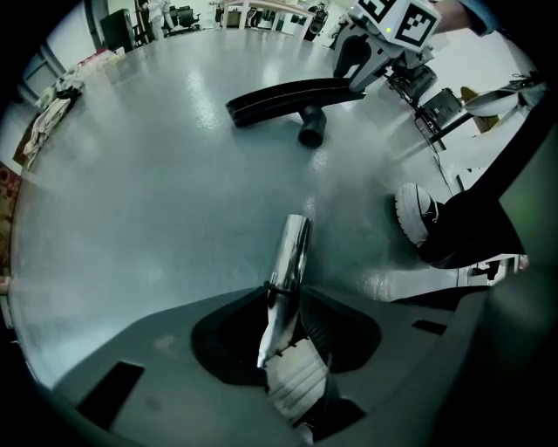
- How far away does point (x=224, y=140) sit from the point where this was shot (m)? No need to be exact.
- 0.19 m
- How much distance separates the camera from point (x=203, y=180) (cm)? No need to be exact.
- 17 cm
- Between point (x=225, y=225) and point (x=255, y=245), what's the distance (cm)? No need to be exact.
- 5 cm
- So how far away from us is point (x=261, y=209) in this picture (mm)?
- 171 mm
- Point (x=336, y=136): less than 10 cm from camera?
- no
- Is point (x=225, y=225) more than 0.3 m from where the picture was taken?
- no
